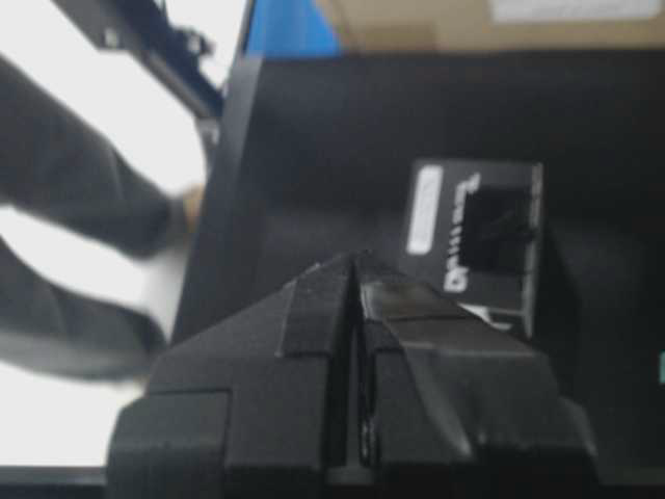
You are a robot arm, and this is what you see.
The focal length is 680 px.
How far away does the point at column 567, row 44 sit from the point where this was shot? Estimated at 32.0 cm.
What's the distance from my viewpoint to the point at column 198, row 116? The depth is 39.4 cm.
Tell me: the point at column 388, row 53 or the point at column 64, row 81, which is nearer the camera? Going with the point at column 388, row 53.
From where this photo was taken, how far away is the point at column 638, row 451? I'd estimate 26.2 cm.
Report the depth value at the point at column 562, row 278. 29.0 cm.
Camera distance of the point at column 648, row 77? Approximately 30.8 cm.
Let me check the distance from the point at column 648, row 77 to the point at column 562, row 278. Close to 10.4 cm.
